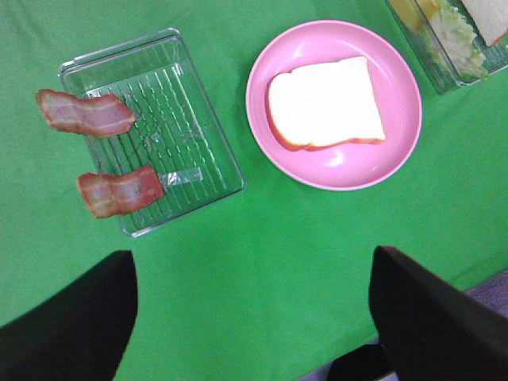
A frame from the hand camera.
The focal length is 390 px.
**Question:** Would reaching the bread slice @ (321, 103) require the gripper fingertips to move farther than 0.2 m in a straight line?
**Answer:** Yes

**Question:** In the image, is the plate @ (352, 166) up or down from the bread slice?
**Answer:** down

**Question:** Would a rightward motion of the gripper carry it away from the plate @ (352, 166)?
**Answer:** No

